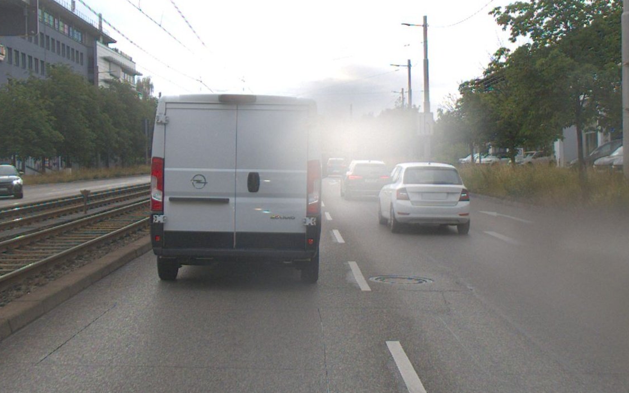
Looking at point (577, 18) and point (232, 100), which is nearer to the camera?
point (232, 100)

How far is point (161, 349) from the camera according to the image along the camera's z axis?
292 inches

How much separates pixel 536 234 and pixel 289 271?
10195 mm

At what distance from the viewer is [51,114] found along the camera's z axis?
73.2 metres

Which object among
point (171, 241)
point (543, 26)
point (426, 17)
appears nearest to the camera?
point (171, 241)

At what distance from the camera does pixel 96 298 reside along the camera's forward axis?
9.82 meters

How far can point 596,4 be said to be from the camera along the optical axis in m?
28.3

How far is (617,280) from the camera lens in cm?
1201

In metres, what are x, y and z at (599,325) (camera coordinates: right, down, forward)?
(2.73, 1.17, 8.80)

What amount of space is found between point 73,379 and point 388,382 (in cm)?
222

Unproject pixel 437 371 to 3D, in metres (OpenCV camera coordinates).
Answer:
(0.90, 1.22, 6.75)

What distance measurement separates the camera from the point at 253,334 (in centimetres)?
809

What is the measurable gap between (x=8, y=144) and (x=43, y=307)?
65647mm

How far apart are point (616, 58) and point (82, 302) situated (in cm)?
2205

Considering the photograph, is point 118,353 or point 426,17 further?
point 426,17

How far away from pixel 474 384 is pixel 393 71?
6119 centimetres

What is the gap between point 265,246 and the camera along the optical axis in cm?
992

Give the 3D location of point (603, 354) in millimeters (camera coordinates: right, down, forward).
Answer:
(2346, 1218, 7455)

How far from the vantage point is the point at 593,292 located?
434 inches

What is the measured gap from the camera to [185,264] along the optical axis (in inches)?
388

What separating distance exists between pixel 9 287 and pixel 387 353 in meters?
5.27

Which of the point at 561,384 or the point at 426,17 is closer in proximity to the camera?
the point at 561,384

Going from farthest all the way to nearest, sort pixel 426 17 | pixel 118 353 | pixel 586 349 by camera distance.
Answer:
pixel 426 17, pixel 586 349, pixel 118 353
